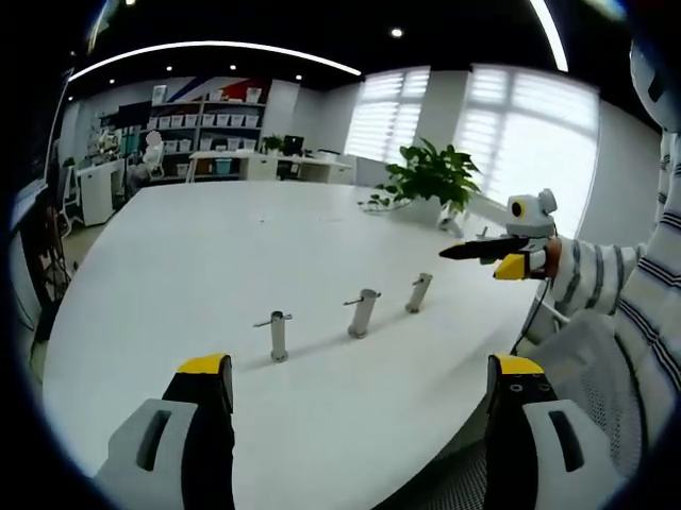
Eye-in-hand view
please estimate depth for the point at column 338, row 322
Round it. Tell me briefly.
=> Along the camera's viewing axis, the point at column 338, row 322 is 29 cm out.
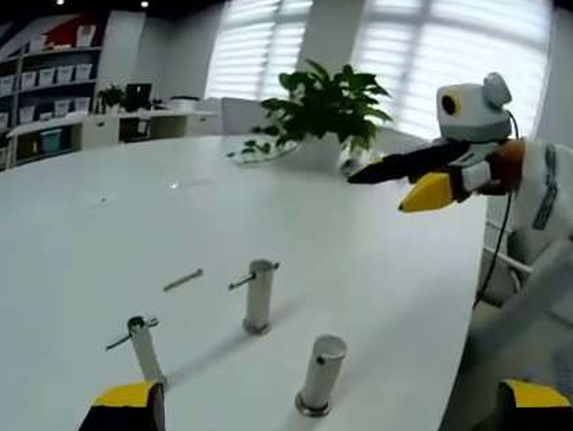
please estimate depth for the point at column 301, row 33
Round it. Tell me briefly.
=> Along the camera's viewing axis, the point at column 301, row 33 is 287 cm out.
